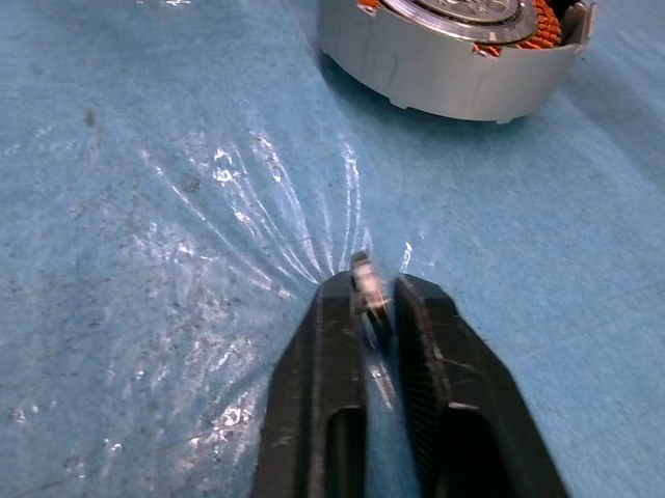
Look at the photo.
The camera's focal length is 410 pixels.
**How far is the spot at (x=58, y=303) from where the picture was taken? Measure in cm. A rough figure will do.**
9 centimeters

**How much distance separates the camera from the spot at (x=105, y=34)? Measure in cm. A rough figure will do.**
13 centimeters

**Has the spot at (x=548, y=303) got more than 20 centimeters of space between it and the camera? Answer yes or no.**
no

